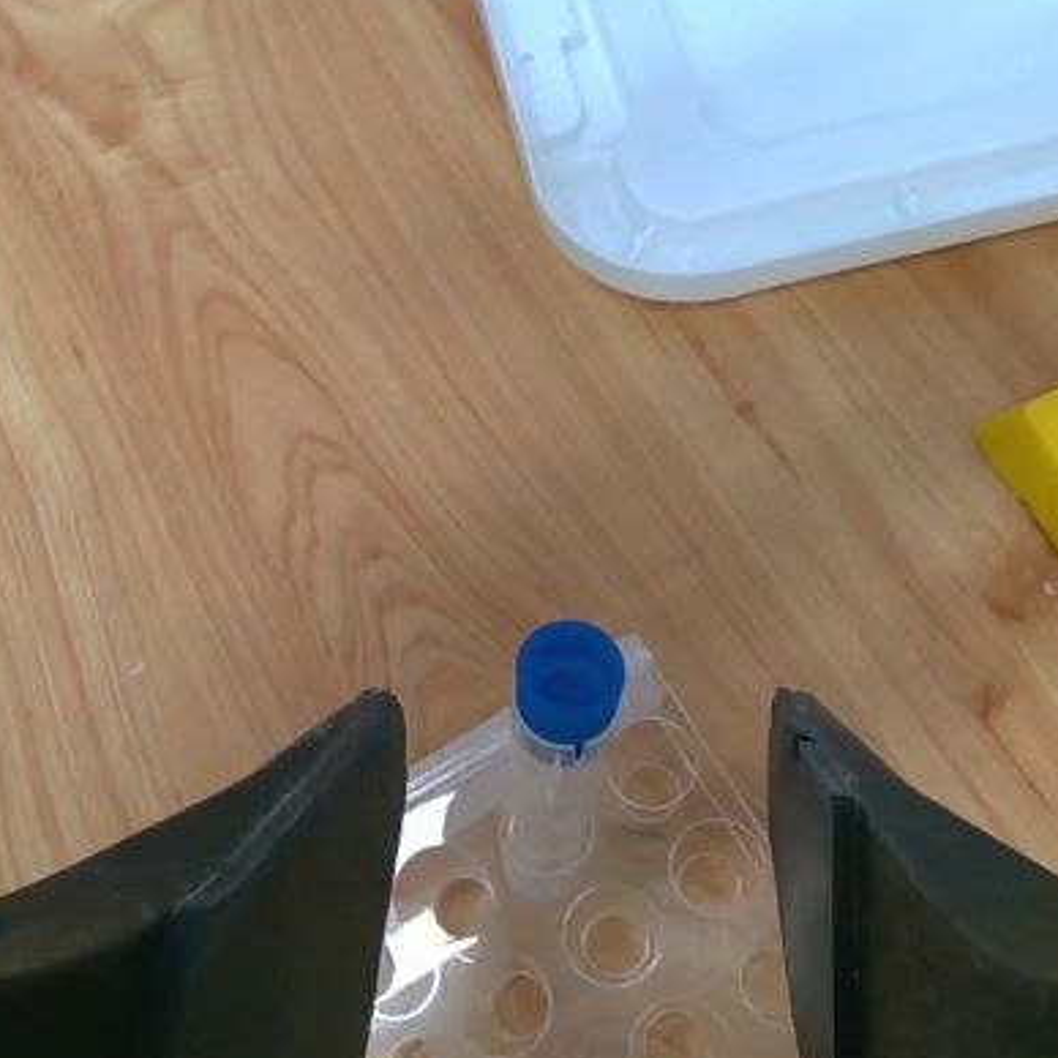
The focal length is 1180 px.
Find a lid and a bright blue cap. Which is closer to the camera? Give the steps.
Lid: at (824, 96), depth ≈ 26.8 cm
Bright blue cap: at (568, 658), depth ≈ 13.5 cm
Depths: 13.5 < 26.8
Answer: bright blue cap
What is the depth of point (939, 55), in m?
0.273
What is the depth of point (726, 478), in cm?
23.8
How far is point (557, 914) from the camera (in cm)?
20.4
